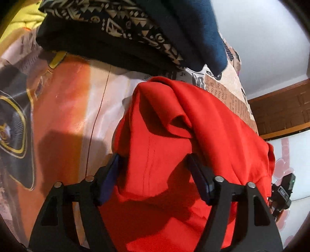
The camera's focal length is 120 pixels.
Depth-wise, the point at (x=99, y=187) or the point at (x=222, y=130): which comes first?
The point at (x=99, y=187).
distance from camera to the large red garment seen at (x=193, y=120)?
112 millimetres.
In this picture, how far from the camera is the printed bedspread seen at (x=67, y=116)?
107 millimetres.
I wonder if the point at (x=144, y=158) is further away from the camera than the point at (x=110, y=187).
Yes.
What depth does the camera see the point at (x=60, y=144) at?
98 millimetres.
